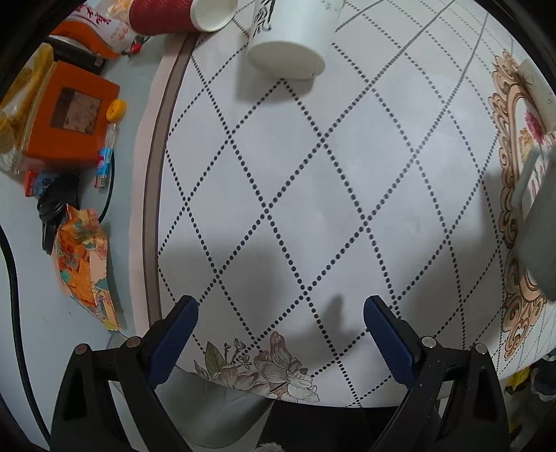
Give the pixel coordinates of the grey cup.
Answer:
(542, 222)

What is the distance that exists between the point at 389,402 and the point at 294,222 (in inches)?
7.80

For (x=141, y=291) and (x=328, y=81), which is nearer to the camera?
(x=328, y=81)

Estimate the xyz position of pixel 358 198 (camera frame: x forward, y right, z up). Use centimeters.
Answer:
(13.3, 5.3, 2.4)

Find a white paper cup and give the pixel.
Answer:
(292, 38)

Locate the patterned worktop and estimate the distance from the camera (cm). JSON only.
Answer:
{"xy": [312, 208], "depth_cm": 14.0}

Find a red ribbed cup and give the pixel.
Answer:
(181,15)

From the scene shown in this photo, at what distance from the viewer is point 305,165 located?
0.454ft

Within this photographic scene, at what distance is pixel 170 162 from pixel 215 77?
3.38 inches

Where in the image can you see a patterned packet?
[87, 267]

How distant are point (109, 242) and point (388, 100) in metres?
0.31

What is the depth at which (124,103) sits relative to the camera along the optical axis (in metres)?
0.17

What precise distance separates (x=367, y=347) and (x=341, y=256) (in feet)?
0.26

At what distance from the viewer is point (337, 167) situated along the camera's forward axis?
0.13 metres

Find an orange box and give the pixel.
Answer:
(70, 111)

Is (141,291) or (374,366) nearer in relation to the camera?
(374,366)

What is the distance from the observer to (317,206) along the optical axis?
13.9cm

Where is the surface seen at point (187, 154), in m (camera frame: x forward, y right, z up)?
(0.155, -0.075, 0.067)

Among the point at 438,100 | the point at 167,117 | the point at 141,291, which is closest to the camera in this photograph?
the point at 438,100

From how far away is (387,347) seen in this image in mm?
78

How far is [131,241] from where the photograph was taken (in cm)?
17.8

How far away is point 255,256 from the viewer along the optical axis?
0.498 feet

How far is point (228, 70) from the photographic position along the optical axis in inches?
5.55
